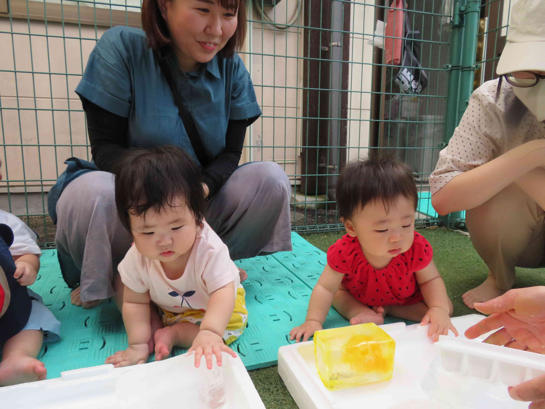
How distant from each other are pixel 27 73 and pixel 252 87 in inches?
59.7

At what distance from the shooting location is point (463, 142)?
3.14 feet

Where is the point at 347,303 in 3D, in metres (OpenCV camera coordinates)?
(0.19, 0.25, 0.93)

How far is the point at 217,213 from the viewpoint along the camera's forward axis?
42.4 inches

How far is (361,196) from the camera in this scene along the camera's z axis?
0.78 m

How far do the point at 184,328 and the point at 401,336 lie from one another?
46cm

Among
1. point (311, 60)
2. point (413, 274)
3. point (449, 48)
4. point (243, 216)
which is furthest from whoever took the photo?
point (311, 60)

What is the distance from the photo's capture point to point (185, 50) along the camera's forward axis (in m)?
0.95

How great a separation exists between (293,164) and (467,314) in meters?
1.88

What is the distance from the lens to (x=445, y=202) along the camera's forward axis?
0.94 metres

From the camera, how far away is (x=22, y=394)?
56 centimetres

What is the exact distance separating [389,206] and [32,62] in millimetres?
1406

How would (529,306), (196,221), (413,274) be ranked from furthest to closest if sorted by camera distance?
(413,274) → (196,221) → (529,306)

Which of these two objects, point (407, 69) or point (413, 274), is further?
point (407, 69)

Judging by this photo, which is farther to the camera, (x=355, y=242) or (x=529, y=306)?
(x=355, y=242)

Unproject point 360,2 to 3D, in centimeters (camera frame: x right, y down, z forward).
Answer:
(60, -138, 250)

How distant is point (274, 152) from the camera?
2.61 meters

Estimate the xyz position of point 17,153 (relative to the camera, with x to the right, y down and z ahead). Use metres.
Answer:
(-1.61, -0.32, 2.31)

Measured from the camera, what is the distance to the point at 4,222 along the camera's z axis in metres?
0.87

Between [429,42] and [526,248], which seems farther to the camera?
[429,42]

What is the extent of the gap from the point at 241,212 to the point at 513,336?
69 centimetres

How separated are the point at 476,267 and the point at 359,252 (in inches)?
26.5

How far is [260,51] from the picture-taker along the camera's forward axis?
235cm
